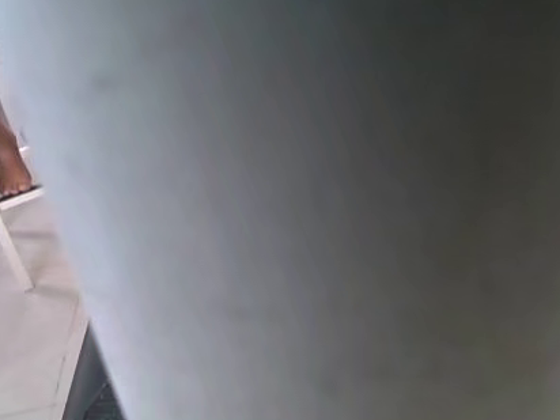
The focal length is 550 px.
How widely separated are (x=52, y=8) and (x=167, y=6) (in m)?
0.010

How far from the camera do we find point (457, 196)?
0.148 feet

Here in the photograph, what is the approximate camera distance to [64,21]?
0.150 ft

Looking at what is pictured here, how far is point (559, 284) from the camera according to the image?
0.049 m

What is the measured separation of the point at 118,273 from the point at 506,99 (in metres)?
0.039

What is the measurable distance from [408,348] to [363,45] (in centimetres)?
2.8

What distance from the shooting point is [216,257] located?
0.166 feet

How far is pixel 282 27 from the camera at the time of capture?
42 millimetres

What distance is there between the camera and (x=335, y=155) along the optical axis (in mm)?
45

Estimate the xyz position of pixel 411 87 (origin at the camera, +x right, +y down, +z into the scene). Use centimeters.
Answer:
(1.0, -0.9, 4.2)

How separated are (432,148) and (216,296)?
0.078ft

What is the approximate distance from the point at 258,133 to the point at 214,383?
2.7 centimetres

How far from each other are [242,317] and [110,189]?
0.056 feet

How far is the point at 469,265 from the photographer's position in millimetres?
48

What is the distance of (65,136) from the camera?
0.051 metres

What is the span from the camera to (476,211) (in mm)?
46

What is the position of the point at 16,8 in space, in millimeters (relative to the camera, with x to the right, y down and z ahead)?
(-23, -17, 48)

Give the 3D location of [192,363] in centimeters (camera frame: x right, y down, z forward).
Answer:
(-0.9, 1.6, 5.6)
